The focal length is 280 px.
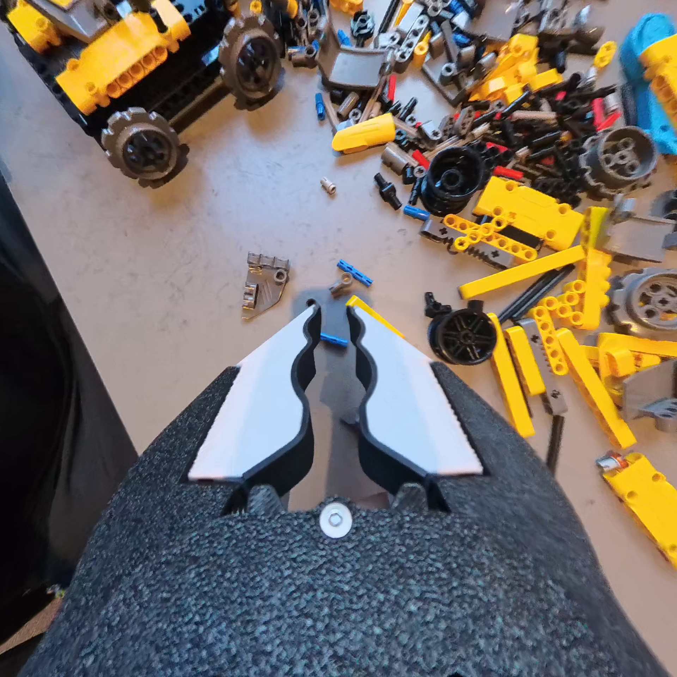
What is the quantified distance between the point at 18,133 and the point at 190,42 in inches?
5.52

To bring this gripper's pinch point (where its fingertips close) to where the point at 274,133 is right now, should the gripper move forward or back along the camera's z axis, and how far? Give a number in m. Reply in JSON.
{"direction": "forward", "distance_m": 0.032}

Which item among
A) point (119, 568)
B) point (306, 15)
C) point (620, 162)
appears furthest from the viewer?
point (306, 15)

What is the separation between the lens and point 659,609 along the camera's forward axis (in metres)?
0.152

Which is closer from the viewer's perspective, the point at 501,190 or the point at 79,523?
the point at 501,190

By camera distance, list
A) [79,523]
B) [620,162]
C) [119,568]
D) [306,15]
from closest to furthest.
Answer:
[119,568] < [620,162] < [306,15] < [79,523]

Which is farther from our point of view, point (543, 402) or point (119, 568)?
point (543, 402)

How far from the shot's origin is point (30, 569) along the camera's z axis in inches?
10.01

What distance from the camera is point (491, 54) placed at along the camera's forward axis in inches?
6.06

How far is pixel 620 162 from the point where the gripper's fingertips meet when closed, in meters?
0.179

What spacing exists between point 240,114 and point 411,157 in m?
0.116

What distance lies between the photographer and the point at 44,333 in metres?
0.273

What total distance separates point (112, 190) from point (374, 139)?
0.173m

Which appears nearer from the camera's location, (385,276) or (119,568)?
(119,568)

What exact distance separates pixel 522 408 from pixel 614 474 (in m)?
0.058

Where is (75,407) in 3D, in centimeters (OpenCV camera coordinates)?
(-24.4, 6.4, 26.3)

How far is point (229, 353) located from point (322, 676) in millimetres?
158

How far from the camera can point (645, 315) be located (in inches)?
6.13

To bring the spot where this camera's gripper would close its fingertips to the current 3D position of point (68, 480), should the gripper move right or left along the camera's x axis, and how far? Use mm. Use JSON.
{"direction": "left", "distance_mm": 240}

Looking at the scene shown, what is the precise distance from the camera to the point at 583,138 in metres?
0.165

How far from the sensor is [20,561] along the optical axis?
247 millimetres

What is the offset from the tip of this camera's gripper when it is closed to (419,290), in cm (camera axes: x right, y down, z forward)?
(5.0, -1.5, 2.0)

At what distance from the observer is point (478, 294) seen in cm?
16.3

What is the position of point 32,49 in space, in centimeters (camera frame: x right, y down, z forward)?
(-17.3, -16.3, 16.1)

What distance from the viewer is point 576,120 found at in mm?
169

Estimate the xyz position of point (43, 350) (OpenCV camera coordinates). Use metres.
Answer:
(-0.277, 0.011, 0.267)

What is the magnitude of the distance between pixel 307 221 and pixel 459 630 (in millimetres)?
184
